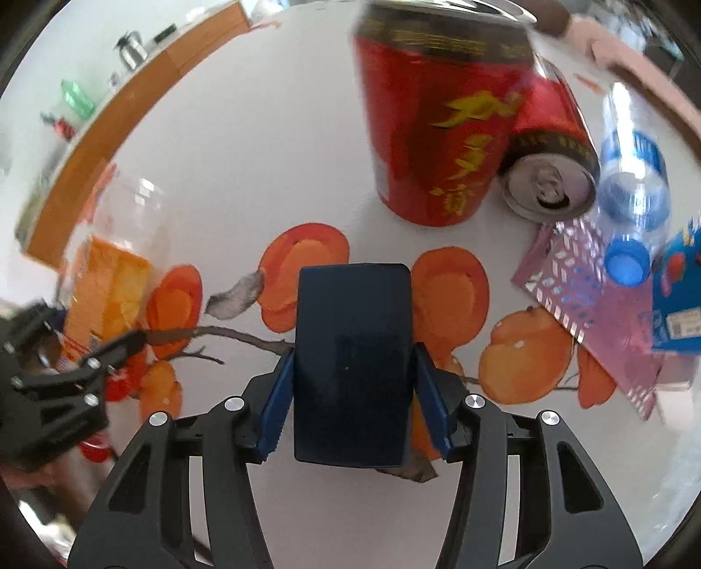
Looking at this photo, is point x=317, y=139 farther from the camera than point x=205, y=317? Answer yes or no.
yes
Looking at this photo, is point x=391, y=394 farther from the camera than point x=397, y=225? Answer yes or no.
no
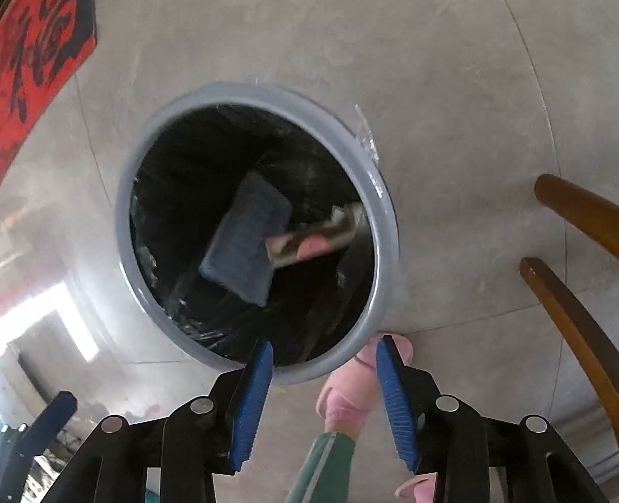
Looking at this photo, is point x=537, y=63 farther from the camera than point x=355, y=365? Answer yes or no.
no
Looking at this photo, is point x=575, y=339 farther from the camera than point x=150, y=35? Answer yes or no.
no
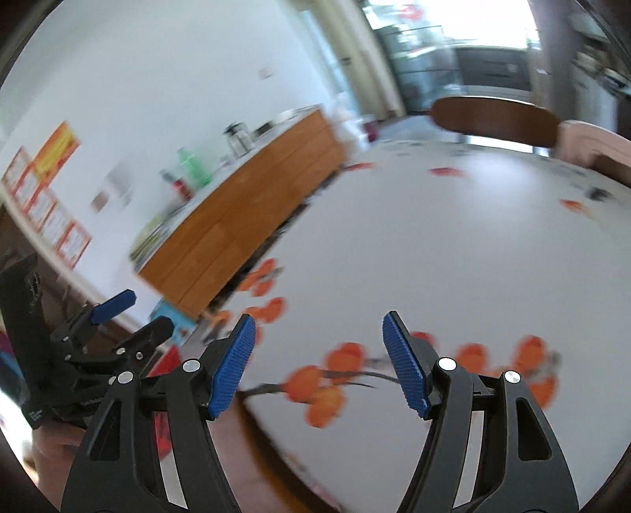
Looking at this photo, is point x=183, y=98 farther from the camera than point x=331, y=61? Answer yes or no.
no
Looking at this photo, is point x=144, y=136 farther from the camera than point x=342, y=317? Answer yes or no.
yes
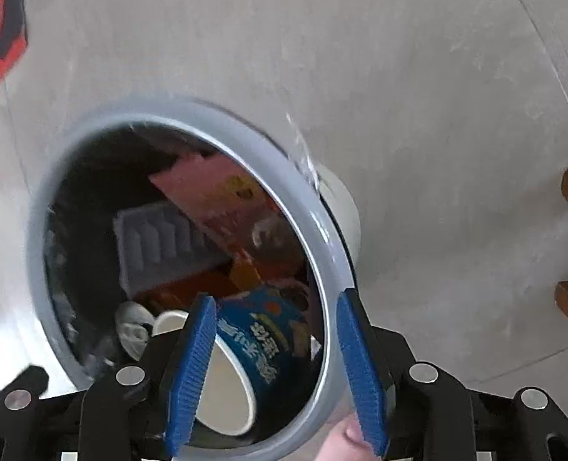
Looking at this photo, is point x=106, y=70 farther from the camera than point x=448, y=269? Answer yes or no.
yes
Looking at this photo, is point x=260, y=353 farther from the camera than point x=160, y=283? Answer yes or no.
no
